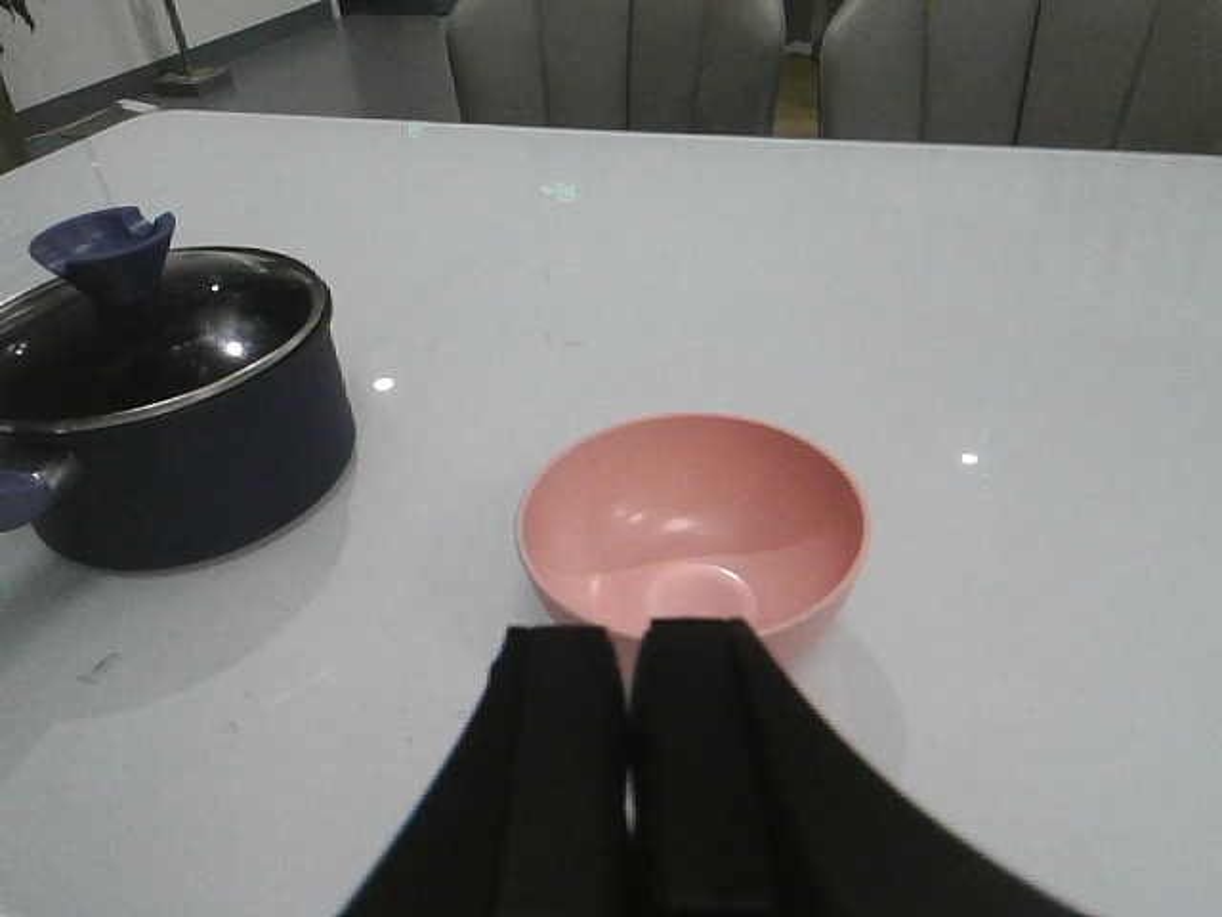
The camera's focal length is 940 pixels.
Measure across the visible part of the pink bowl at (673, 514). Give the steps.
True size: about 13.0 cm
Opposite edges: (518, 542), (867, 534)
Size in pixels = sqrt((867 - 518)^2 + (542 - 534)^2) = 349 px
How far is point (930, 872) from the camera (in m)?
0.069
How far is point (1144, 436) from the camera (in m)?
0.474
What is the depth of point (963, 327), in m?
0.574
